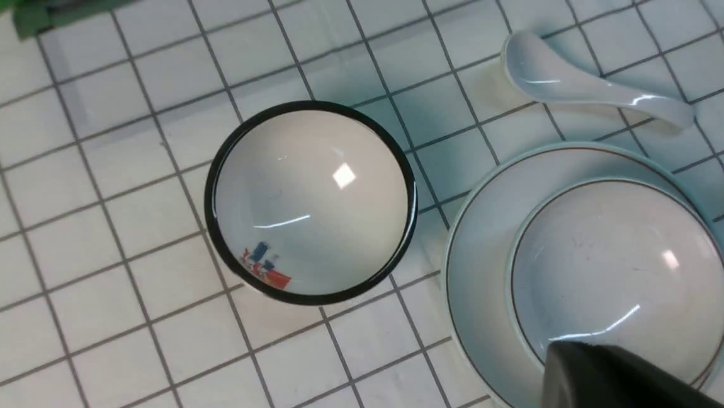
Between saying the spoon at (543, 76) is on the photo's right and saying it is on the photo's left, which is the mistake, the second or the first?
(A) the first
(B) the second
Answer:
(B)
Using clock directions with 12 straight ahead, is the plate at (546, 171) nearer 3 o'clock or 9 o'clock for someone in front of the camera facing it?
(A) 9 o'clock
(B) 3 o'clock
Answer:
(A)
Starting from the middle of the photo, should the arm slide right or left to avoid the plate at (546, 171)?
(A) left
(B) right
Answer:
(A)
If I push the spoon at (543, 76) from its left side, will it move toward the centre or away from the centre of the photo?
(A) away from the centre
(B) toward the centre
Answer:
(A)
